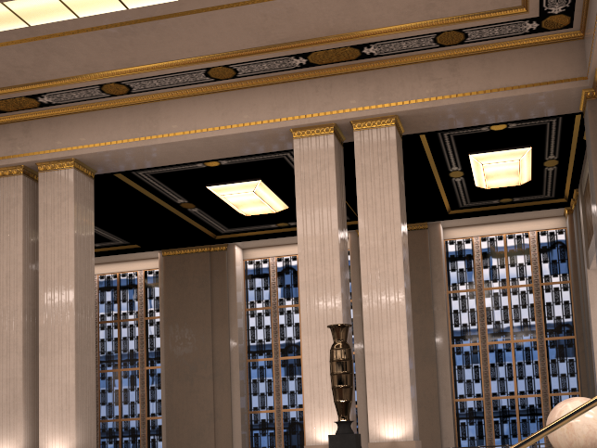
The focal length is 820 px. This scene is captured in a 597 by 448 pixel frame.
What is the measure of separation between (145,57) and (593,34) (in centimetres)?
681

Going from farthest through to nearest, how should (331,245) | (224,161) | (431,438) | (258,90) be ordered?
1. (431,438)
2. (224,161)
3. (258,90)
4. (331,245)

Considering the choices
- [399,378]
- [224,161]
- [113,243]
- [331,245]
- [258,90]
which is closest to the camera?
[399,378]

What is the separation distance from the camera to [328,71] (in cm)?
1397

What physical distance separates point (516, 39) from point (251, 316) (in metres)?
10.7

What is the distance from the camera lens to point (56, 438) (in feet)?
45.6

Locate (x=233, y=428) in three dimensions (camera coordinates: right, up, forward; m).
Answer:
(-1.65, -5.08, 20.07)

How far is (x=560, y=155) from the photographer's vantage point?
16.1m

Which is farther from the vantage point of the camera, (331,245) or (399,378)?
(331,245)

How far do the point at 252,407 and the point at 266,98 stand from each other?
30.8 ft

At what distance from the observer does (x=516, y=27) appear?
42.0 ft

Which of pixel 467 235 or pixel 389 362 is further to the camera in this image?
pixel 467 235

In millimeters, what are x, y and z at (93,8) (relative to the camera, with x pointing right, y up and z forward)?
(-2865, 2968, 12246)

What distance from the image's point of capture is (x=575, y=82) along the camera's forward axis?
42.0ft

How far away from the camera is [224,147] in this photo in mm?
14809

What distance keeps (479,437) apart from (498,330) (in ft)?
8.61

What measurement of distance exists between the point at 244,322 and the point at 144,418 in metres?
3.72

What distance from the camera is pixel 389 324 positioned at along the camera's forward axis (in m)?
12.8

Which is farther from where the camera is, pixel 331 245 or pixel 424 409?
pixel 424 409

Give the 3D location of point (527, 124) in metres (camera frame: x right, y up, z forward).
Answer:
(4.04, 1.73, 14.58)

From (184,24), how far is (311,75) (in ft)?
7.76

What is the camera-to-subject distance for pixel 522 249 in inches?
779

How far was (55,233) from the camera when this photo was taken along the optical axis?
48.8 feet
